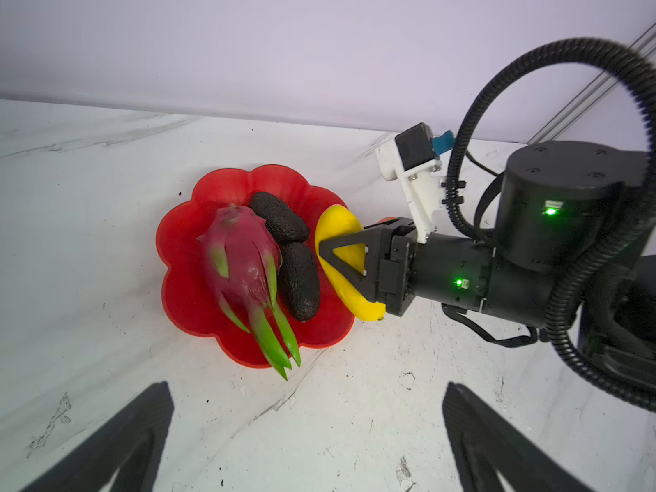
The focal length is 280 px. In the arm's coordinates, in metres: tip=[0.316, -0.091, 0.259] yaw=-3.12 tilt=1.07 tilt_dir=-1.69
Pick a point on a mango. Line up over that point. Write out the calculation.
Mango: at (334, 224)
Spot straight below the gripper: (254, 429)
Offset right in the image ≈ 0.059 m
Offset up in the image ≈ 0.170 m
Image right, in the arm's axes = (cos(yaw), sin(yaw)) = (cos(-3.12), sin(-3.12)) = (-1.000, -0.022)
Image up, in the arm's axes = (-sin(yaw), cos(yaw)) = (0.022, -1.000)
Move = offset right × image right + offset up × image up = 0.059 × (-1.000, -0.022) + 0.170 × (0.022, -1.000) = (-0.055, -0.171) m
New position = tip + move = (0.316, -0.091) + (-0.055, -0.171) = (0.261, -0.262) m
Distance to move = √((-0.055)² + (-0.171)²) = 0.180 m
Lined up to begin with (within 0.02 m)? 0.180 ≥ 0.02, so no
